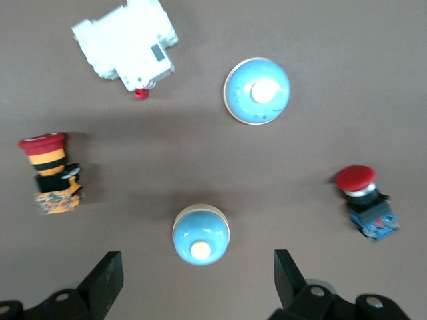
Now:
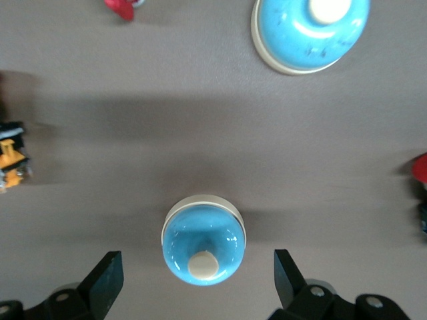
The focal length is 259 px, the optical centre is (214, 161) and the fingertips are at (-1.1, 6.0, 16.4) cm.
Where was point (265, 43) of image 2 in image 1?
[231, 109]
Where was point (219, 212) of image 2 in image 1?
[210, 215]
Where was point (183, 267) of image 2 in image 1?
[188, 252]
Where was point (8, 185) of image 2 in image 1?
[73, 204]
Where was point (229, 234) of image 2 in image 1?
[217, 229]
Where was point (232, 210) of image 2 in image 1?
[219, 213]
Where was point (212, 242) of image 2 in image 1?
[206, 235]
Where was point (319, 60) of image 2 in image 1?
[262, 119]
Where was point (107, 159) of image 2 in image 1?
[134, 184]
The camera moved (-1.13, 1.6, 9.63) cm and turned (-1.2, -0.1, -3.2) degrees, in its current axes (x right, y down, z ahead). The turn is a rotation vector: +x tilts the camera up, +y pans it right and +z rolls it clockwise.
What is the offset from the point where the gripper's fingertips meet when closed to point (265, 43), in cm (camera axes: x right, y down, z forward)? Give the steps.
Match in image 1: (231, 109)
Lens distortion: small
Without the rotation = (231, 109) rotated by (1.2, 0.1, 3.2) degrees = (235, 104)
Shift in y = 104 − 43 = 61 px
Pixels from centre = 104 − 161 = -57 px
Depth = (focal length × move down − pixels from centre × move ahead) ÷ shift = (259 × 1.6 − (-57) × 9.63) ÷ 61 = (414.4 − (-548.91)) ÷ 61 = 963.31 ÷ 61 = 15.8 cm
Right of the camera = (x − centre x) × depth ÷ focal length = (265 − 214) × 15.8 ÷ 259 = 3.1 cm
Down from the camera = (y − centre y) × depth ÷ focal length = (43 − 161) × 15.8 ÷ 259 = -7.2 cm
Offset = (right, down, depth) − fingertips = (3.1, -7.2, 15.8) − (-1.1, 6.0, 16.4) = (4.2, -13.2, -0.6) cm
Between the fingers? no
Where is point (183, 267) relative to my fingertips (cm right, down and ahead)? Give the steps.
Match in image 1: (188, 252)
Lens distortion: small
Without the rotation = (188, 252) rotated by (1.2, 0.1, 3.2) degrees = (184, 244)
Shift in y = 244 − 267 = -23 px
Pixels from centre = 244 − 161 = 83 px
Depth = (focal length × move down − pixels from centre × move ahead) ÷ shift = (259 × 1.6 − 83 × 9.63) ÷ (-23) = (414.4 − 799.29) ÷ (-23) = -384.89 ÷ (-23) = 16.7 cm
Right of the camera = (x − centre x) × depth ÷ focal length = (183 − 214) × 16.7 ÷ 259 = -2.0 cm
Down from the camera = (y − centre y) × depth ÷ focal length = (267 − 161) × 16.7 ÷ 259 = 6.8 cm
Offset = (right, down, depth) − fingertips = (-2.0, 6.8, 16.7) − (-1.1, 6.0, 16.4) = (-0.9, 0.8, 0.3) cm
Between the fingers? yes
